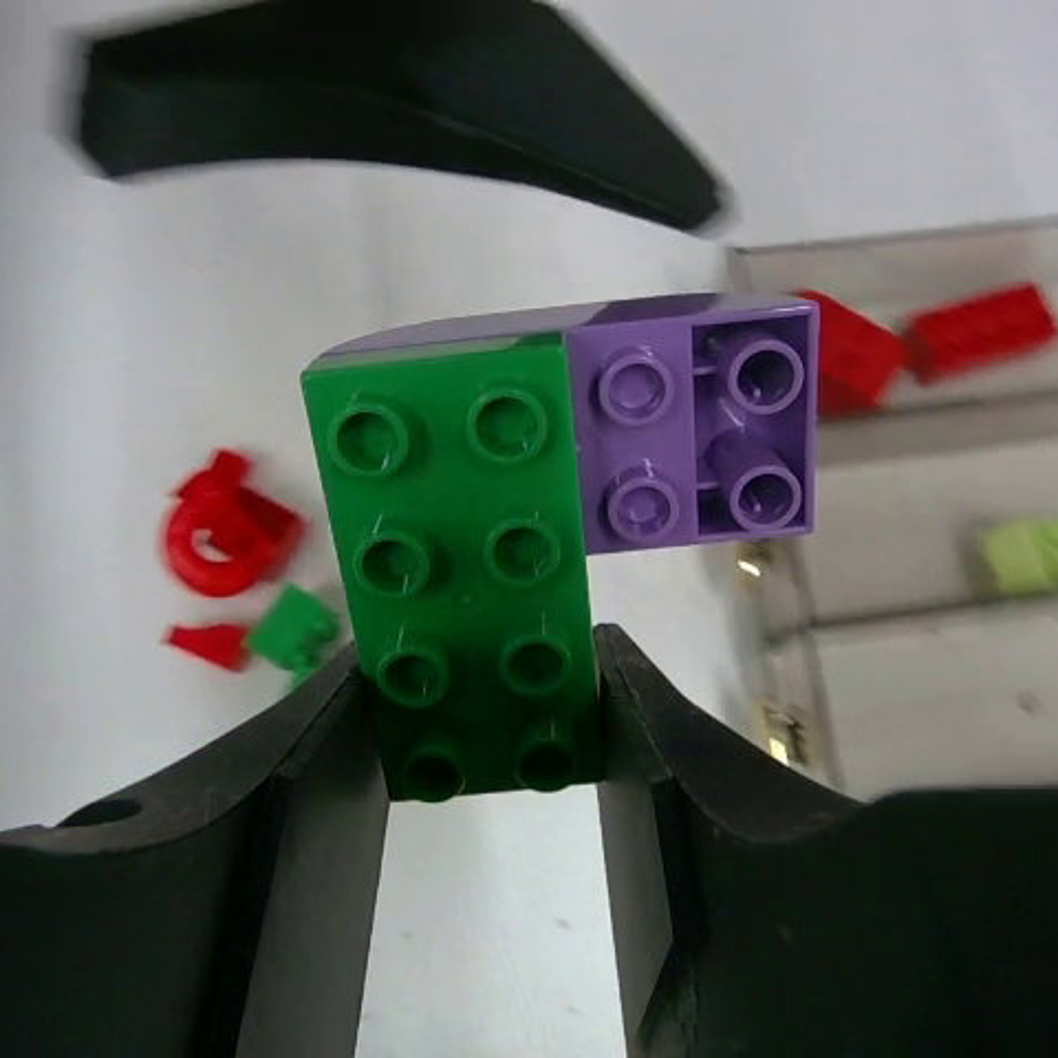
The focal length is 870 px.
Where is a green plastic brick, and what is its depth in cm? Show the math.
Pixel: (446, 446)
Opposite edges: (344, 583), (583, 558)
Apparent size = √((583 - 344)² + (583 - 558)²) = 240 px
True size ≈ 3.1 cm
Distance from the camera = focal length × true size / apparent size = 870 × 3.1 / 240 = 11.2 cm
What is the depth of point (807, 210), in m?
0.43
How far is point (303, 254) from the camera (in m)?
0.43
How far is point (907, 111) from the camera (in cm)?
44.8
